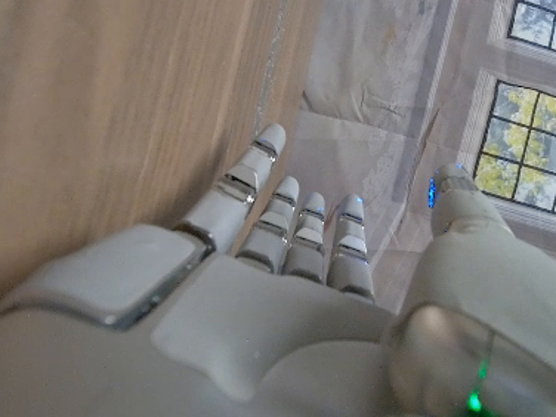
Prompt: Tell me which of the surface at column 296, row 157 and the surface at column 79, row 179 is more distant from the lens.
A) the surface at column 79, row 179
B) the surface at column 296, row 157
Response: B

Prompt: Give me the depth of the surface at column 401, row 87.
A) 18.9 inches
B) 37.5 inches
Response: A

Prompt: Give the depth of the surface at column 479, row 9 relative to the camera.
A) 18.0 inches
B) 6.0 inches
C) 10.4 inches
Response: A

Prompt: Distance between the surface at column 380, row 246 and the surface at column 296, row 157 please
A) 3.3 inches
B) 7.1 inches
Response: B

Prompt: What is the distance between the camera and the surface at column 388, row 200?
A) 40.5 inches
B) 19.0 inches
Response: B

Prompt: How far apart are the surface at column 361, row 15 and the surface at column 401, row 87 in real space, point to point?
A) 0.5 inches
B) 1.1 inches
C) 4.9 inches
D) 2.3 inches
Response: C

